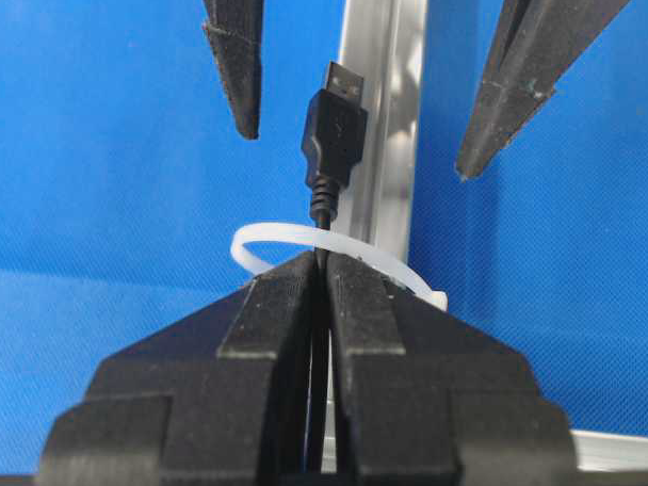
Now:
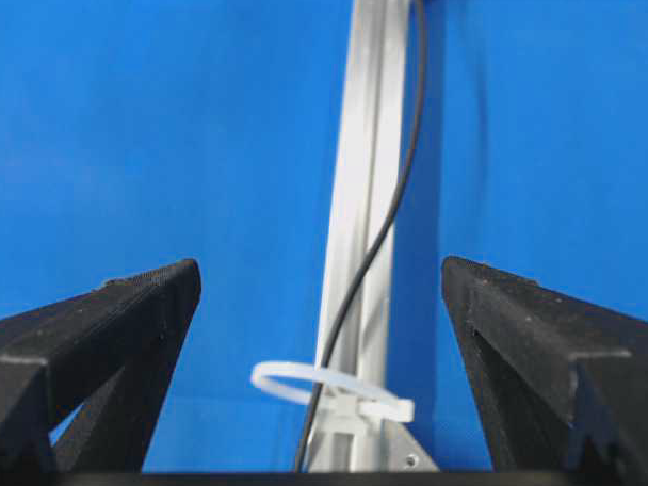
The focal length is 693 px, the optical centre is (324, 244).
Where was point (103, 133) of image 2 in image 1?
out of view
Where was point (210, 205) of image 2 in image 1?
[181, 44]
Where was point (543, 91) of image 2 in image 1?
out of view
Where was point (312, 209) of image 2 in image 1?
[312, 55]
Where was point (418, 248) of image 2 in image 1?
[446, 109]
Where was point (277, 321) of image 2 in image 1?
[264, 192]
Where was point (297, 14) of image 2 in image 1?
out of view
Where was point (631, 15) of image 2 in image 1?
out of view
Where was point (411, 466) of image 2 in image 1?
hidden
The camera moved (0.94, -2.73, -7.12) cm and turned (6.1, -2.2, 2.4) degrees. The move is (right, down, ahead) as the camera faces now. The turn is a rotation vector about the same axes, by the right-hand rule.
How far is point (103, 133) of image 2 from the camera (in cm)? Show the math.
Same point in image 1: out of view, so can't triangulate
Depth ≈ 37.9 cm
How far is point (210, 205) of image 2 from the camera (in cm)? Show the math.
Same point in image 1: (181, 44)
Lens distortion: small
Corrected for the turn = (181, 44) rotated by (-6.1, 2.2, -2.4) degrees = (205, 128)
Shift in y = 128 - 205 = -77 px
Pixels from centre = 128 - 244 = -116 px
Depth = (focal length × move down - pixels from centre × move ahead) / shift = (693 × (-2.73) - (-116) × (-7.12)) / (-77) = (-1891.89 - 825.92) / (-77) = -2717.81 / (-77) = 35.3 cm
